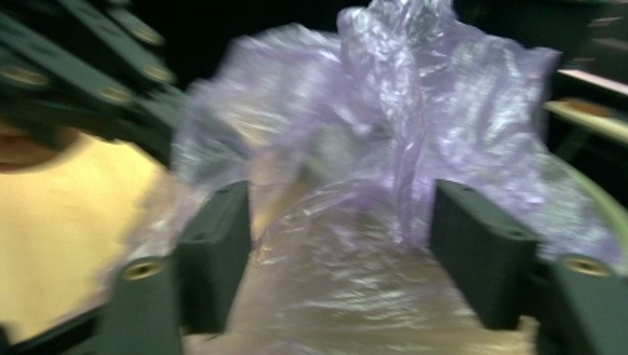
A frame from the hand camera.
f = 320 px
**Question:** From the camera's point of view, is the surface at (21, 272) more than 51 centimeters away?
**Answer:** Nope

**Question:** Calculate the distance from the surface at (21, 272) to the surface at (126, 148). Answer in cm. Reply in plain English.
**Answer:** The direct distance between the surface at (21, 272) and the surface at (126, 148) works out to 21.2 centimeters.

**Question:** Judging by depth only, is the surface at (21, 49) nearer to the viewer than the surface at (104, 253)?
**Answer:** Yep

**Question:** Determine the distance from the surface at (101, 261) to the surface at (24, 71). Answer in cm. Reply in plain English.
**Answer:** The vector from the surface at (101, 261) to the surface at (24, 71) has a length of 24.7 centimeters.

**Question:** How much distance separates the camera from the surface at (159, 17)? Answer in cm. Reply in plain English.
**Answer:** By my estimate, the surface at (159, 17) is 111.3 centimeters from the camera.

